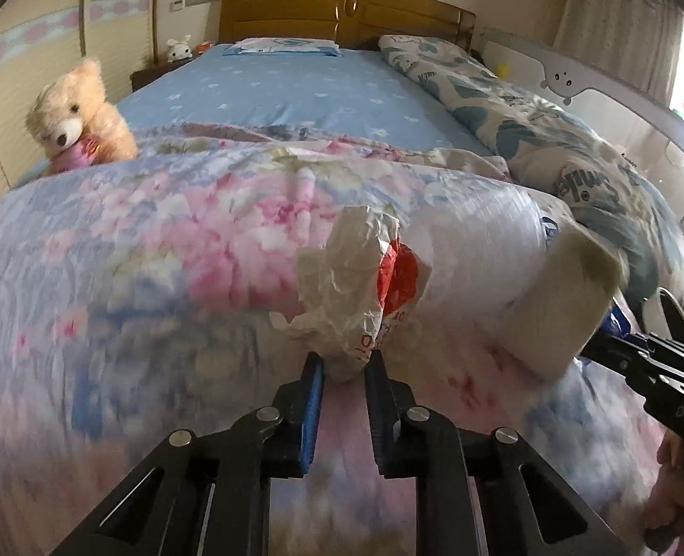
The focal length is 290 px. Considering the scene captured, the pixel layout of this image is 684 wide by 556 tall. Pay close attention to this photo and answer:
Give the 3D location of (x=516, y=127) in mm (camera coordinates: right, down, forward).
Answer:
(406, -354, 526)

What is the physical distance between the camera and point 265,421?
74 mm

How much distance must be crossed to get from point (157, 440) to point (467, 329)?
177 mm

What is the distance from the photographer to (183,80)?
0.797 meters

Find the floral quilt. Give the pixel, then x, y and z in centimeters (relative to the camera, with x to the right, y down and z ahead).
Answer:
[165, 239], at (-12.5, -2.8, 18.0)

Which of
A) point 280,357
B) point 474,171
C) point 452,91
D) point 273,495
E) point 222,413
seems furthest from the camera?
point 452,91

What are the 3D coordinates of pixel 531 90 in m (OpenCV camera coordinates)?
(1.005, -1.008, 1.070)

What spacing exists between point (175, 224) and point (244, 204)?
56 millimetres

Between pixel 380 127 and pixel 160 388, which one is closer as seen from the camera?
pixel 160 388

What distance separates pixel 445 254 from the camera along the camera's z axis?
11.7cm

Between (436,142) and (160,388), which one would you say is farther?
(436,142)

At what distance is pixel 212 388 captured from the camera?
4.80 inches

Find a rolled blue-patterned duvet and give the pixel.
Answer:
[544, 131]

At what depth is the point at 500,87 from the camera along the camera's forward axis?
2.929 feet

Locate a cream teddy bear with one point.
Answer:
(78, 116)

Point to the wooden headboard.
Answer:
[346, 8]

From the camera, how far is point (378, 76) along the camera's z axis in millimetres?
994

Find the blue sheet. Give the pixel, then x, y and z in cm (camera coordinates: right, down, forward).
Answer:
(284,93), at (-15.8, -51.5, 68.6)

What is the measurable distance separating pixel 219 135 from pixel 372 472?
1.610 ft

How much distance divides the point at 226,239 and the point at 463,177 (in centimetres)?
24.9

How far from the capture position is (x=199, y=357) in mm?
131

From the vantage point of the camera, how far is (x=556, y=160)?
1.260 ft
